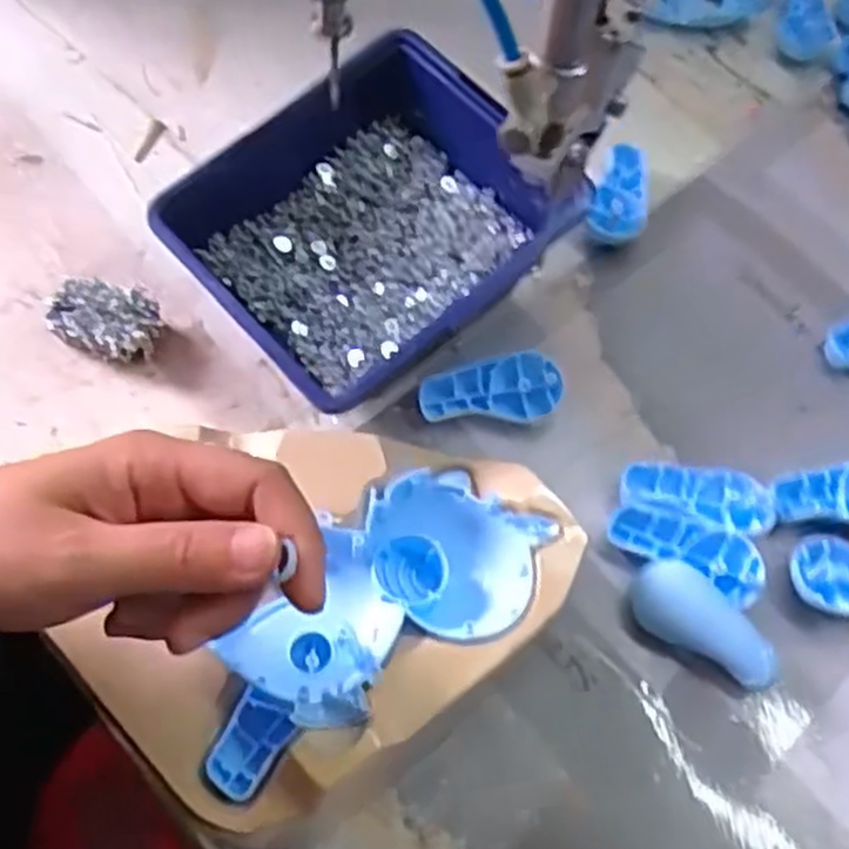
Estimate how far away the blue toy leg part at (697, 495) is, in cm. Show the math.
Edges: (620, 474), (774, 511)
True size: about 7.4 cm
Size in the image = sqrt((774 - 620)^2 + (511 - 474)^2) = 158 px
Focal length: about 890 px
Distance = focal length * true size / size in the image = 890 * 7.4 / 158 = 41.7 cm
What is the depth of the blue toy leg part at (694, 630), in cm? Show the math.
Edges: (628, 588), (777, 670)
True size: about 7.3 cm
Size in the image = sqrt((777 - 628)^2 + (670 - 588)^2) = 170 px
Distance = focal length * true size / size in the image = 890 * 7.3 / 170 = 38.2 cm
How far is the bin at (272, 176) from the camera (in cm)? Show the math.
Edges: (240, 329), (494, 97)
True size: about 17.2 cm
Size in the image = sqrt((494 - 240)^2 + (329 - 97)^2) = 344 px
Distance = focal length * true size / size in the image = 890 * 17.2 / 344 = 44.5 cm
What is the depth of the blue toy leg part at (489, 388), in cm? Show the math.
Edges: (417, 390), (563, 390)
True size: about 7.1 cm
Size in the image = 563 - 417 = 146 px
Distance = focal length * true size / size in the image = 890 * 7.1 / 146 = 43.3 cm
